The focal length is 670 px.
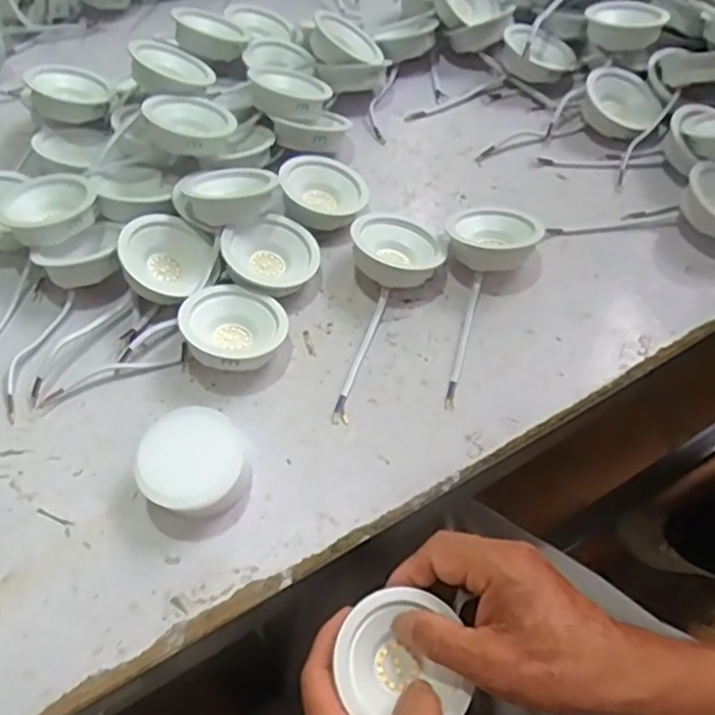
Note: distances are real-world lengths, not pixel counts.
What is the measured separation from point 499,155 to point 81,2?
481mm

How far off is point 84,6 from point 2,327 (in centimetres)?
42.2

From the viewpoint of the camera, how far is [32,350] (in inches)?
18.59

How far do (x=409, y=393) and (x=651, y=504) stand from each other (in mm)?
804

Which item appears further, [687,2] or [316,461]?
[687,2]

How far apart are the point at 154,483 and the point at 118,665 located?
3.84 inches

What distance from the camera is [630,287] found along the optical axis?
0.497 metres

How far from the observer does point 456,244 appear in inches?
19.04

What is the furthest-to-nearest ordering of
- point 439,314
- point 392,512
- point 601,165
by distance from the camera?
point 601,165, point 439,314, point 392,512

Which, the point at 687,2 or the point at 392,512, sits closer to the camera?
the point at 392,512

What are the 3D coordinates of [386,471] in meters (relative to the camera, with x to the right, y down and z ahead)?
(0.018, 0.071, 0.421)

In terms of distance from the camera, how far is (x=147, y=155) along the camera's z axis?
0.554 meters

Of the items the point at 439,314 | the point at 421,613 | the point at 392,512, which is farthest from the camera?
the point at 439,314

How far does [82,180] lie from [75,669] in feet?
1.131

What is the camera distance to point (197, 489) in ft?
1.258

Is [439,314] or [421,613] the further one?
[439,314]

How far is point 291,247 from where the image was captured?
1.669 ft

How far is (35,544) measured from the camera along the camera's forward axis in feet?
1.309

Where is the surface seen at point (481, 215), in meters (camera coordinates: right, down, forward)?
(0.095, -0.108, 0.513)

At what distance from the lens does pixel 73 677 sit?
35.8 cm

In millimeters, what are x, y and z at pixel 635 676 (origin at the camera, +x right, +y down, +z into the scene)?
(130, 149, 315)

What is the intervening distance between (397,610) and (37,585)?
20.7cm

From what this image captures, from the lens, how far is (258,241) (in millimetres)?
506
